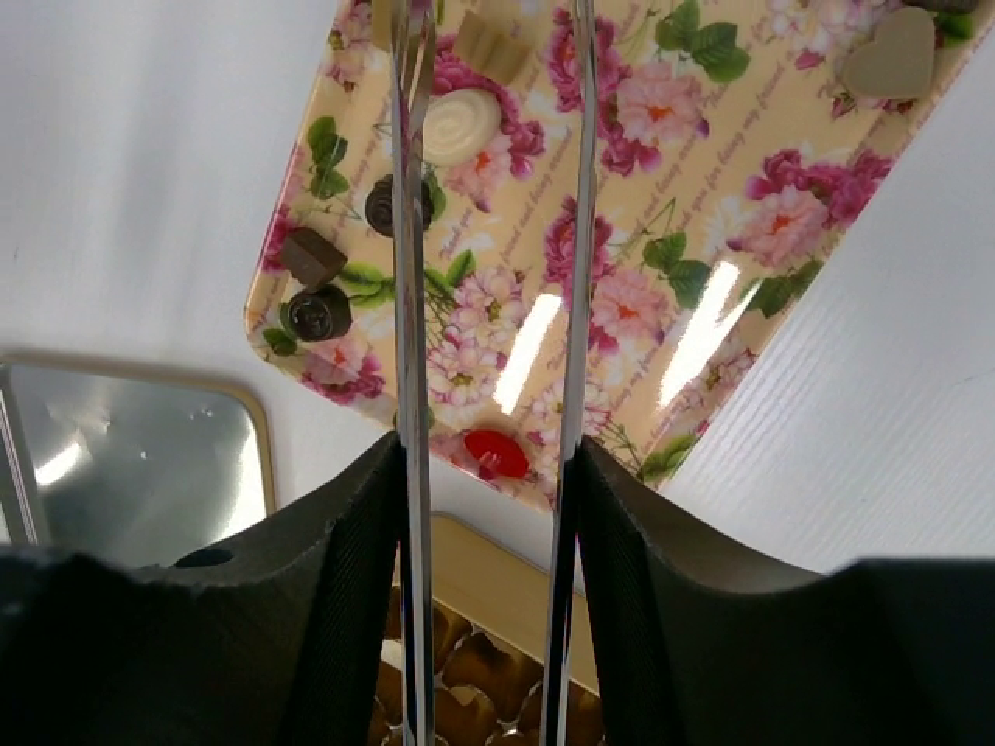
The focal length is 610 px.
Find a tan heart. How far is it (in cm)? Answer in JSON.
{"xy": [890, 61], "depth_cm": 20.7}
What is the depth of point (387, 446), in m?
0.130
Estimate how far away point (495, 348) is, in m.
0.284
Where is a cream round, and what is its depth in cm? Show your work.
Location: (462, 125)
Opposite edges: (423, 127), (498, 127)
Apparent span = 498 - 423 = 75 px
Physical span ≈ 3.1 cm
Distance from the camera = focal length × physical span / apparent span = 610 × 3.1 / 75 = 25.2 cm
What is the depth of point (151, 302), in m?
0.316
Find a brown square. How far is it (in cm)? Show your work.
Location: (311, 257)
Opposite edges: (285, 236), (333, 278)
Apparent span = √((333 - 285)² + (278 - 236)²) = 64 px
Physical span ≈ 2.7 cm
Distance from the camera = focal length × physical span / apparent span = 610 × 2.7 / 64 = 25.7 cm
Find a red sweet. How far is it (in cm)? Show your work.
Location: (498, 454)
Opposite edges: (463, 441), (530, 463)
Apparent span = √((530 - 463)² + (463 - 441)²) = 71 px
Physical span ≈ 3.3 cm
Distance from the camera = focal length × physical span / apparent span = 610 × 3.3 / 71 = 28.4 cm
